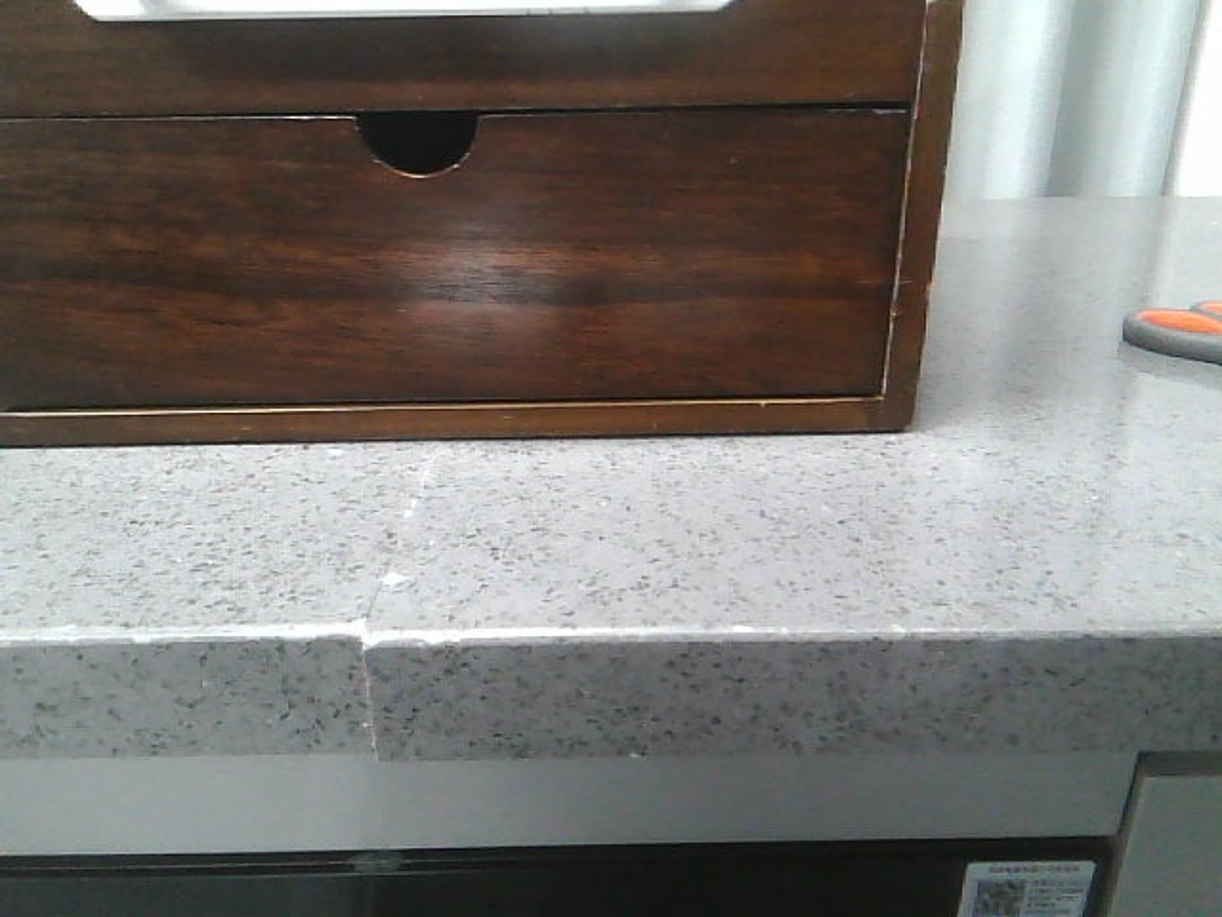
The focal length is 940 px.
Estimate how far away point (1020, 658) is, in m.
0.239
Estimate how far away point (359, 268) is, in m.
0.323
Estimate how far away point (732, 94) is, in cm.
30.4
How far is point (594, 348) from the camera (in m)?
0.337
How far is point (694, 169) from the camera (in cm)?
31.3
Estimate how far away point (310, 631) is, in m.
0.241
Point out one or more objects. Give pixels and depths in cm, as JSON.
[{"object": "upper wooden drawer", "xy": [58, 62], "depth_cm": 29.9}, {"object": "lower wooden drawer", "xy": [273, 260], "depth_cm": 32.2}, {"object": "dark wooden drawer cabinet", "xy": [736, 218], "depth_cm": 31.9}]
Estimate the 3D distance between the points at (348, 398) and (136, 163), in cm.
10.2
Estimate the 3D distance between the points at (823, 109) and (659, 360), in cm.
9.9
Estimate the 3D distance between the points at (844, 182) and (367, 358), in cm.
17.6
